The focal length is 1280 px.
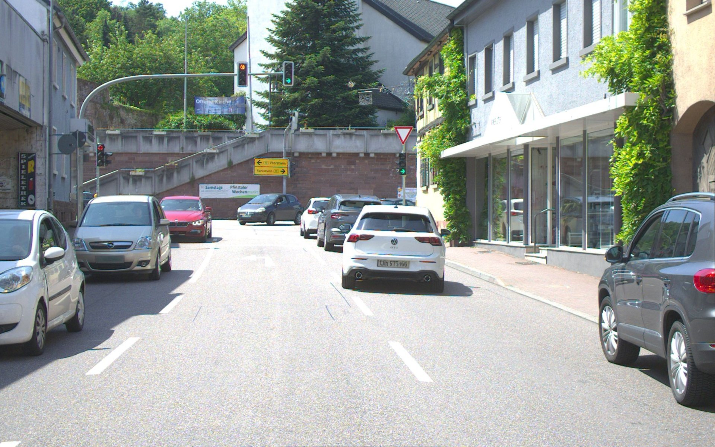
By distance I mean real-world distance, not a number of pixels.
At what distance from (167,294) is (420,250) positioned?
4141 millimetres

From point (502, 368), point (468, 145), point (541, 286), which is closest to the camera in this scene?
point (502, 368)

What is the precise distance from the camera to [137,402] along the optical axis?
9652mm

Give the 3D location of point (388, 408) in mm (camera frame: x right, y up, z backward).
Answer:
(247, -1383, -9359)

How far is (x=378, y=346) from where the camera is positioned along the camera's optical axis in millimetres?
13330

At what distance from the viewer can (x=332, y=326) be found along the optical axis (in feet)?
50.0

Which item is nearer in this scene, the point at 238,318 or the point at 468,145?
the point at 238,318

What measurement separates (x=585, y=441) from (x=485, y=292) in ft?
43.2

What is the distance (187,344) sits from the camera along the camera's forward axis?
13378 mm

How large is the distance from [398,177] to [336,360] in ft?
207

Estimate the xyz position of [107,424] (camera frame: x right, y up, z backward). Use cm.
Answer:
(-169, -139, -869)

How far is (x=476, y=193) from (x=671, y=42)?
17489 millimetres

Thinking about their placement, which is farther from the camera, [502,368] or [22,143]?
[22,143]

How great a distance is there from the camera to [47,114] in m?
35.4

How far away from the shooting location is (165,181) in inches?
2909

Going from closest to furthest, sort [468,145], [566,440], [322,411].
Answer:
1. [566,440]
2. [322,411]
3. [468,145]

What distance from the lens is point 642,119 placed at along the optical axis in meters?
19.9

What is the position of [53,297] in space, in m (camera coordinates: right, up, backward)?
(-3.02, -0.78, -12.80)

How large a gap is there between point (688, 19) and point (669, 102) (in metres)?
1.27

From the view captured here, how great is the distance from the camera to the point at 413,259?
20.8 meters

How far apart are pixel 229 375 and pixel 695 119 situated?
10577 millimetres

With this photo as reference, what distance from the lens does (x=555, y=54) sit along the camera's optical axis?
93.2ft
